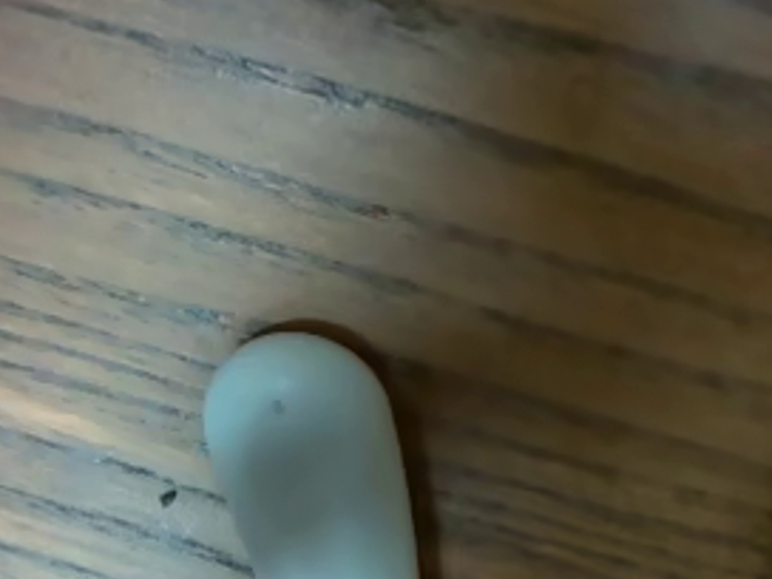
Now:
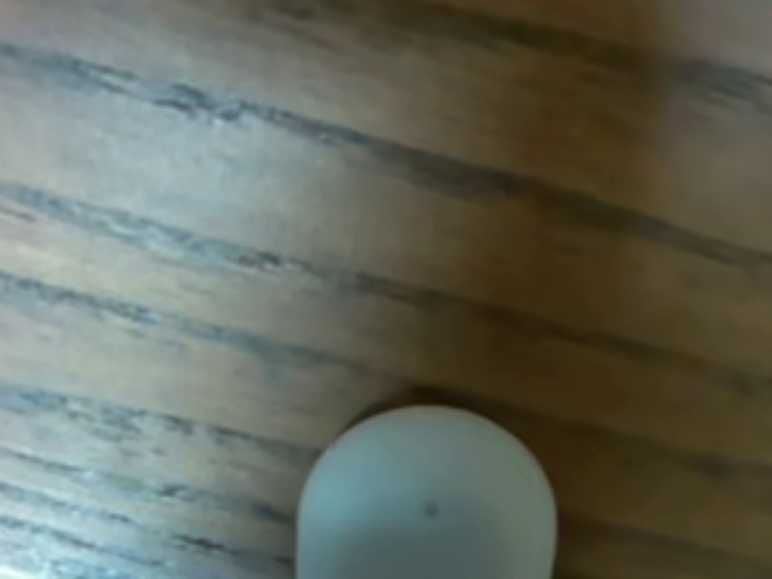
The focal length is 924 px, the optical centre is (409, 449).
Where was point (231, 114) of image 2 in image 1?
[357, 101]
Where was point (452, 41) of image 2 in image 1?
[526, 49]
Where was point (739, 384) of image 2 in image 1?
[737, 317]
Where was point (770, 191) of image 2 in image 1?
[765, 167]
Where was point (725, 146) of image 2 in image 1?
[731, 132]
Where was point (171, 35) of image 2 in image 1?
[316, 41]
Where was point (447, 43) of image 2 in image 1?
[522, 51]
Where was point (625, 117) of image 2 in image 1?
[655, 109]
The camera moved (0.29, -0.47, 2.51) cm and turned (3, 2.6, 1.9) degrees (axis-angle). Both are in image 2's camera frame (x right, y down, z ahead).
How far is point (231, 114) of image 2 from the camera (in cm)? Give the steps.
In image 1: (357, 101)
Lens distortion: small
With the camera's turn undone = (357, 101) rotated by (-3, -2.6, -1.9) degrees = (306, 157)
Disparity in x = 306 - 231 = 75 px
Pixels from centre = 306 - 409 = -103 px
Depth = (focal length × move right - pixels from centre × move ahead) / disparity = (924 × 0.29 - (-103) × 2.51) / 75 = (267.96 - (-258.53)) / 75 = 526.49 / 75 = 7.0 cm
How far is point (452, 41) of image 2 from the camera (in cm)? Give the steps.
In image 1: (526, 49)
Lens distortion: small
With the camera's turn undone = (526, 49) rotated by (-3, -2.6, -1.9) degrees = (469, 104)
Disparity in y = 104 - 41 = 63 px
Pixels from centre = 104 - 449 = -345 px
Depth = (focal length × move down - pixels from centre × move ahead) / disparity = (924 × (-0.47) - (-345) × 2.51) / 63 = (-434.28 - (-865.95)) / 63 = 431.67 / 63 = 6.9 cm
